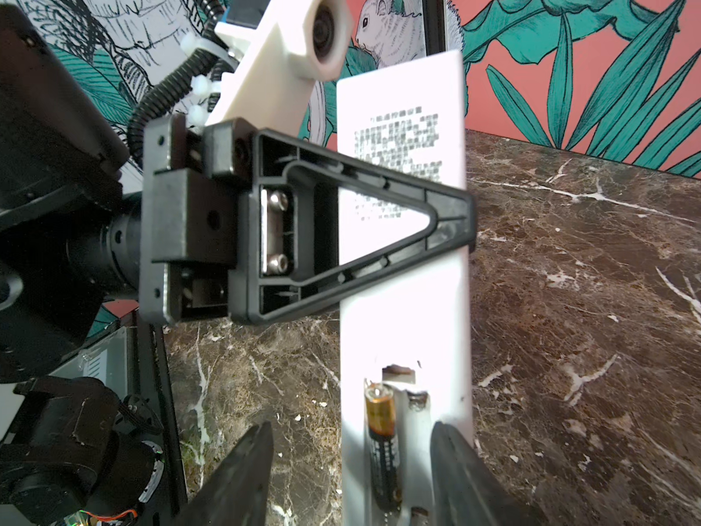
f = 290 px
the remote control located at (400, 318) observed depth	10.6 cm
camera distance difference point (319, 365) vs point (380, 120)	24.7 cm
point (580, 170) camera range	46.9 cm
